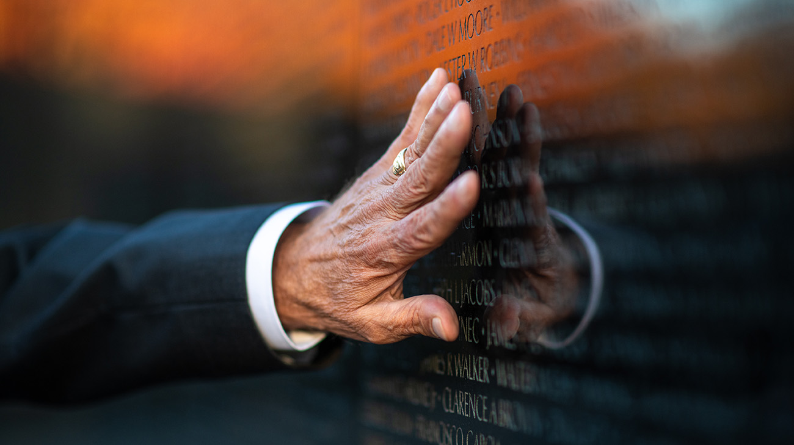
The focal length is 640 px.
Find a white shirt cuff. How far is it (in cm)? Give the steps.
Pixel: (266, 281)
Edges: (275, 212), (275, 350)
Size in pixels = 350 - 212 = 138 px
Actual size ~ 8.8 cm
Distance = focal length * actual size / size in pixels = 640 * 8.8 / 138 = 40.8 cm
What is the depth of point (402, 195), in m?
0.302
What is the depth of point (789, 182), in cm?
20.6
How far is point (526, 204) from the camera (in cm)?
29.1
